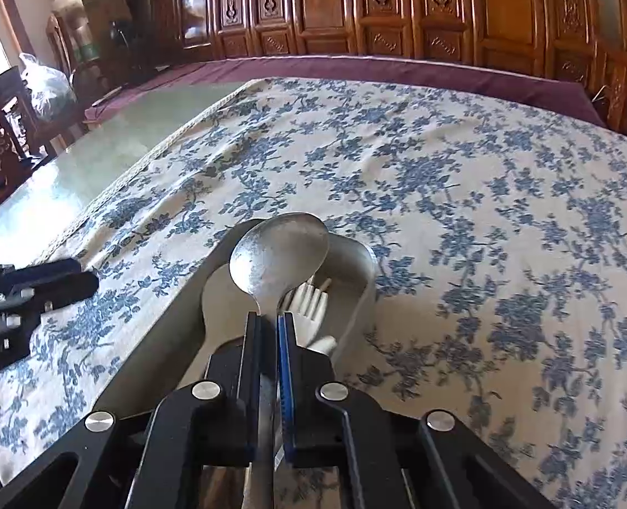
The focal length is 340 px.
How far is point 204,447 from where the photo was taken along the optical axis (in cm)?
6.5

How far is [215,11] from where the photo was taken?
4.230 feet

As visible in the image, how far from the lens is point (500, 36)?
862mm

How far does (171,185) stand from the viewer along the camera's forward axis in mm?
439

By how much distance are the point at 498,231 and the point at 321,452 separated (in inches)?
11.95

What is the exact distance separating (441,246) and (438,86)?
74.4cm

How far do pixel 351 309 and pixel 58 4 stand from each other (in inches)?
86.87

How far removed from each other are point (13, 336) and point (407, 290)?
0.878 feet

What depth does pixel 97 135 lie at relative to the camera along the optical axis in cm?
67.1

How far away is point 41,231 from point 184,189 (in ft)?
0.902

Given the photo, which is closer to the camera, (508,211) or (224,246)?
(224,246)

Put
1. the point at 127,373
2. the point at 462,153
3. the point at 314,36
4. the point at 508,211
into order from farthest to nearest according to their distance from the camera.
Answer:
the point at 314,36 → the point at 462,153 → the point at 508,211 → the point at 127,373

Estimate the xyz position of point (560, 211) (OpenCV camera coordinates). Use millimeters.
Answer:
(280, -43, 309)

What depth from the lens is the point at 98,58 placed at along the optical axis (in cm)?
132.2

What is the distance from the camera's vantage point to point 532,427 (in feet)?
0.589

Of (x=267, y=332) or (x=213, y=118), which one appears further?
(x=213, y=118)

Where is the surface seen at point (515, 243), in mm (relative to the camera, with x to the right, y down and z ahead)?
(196, -8, 290)

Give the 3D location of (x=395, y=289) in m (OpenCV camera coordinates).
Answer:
(0.068, 0.029, 0.278)

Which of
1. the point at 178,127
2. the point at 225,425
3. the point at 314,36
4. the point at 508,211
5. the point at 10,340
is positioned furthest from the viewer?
the point at 314,36

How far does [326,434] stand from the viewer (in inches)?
2.81

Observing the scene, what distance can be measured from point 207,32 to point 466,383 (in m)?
1.772

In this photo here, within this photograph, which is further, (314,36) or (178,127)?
(314,36)

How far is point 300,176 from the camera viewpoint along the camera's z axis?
1.312 feet
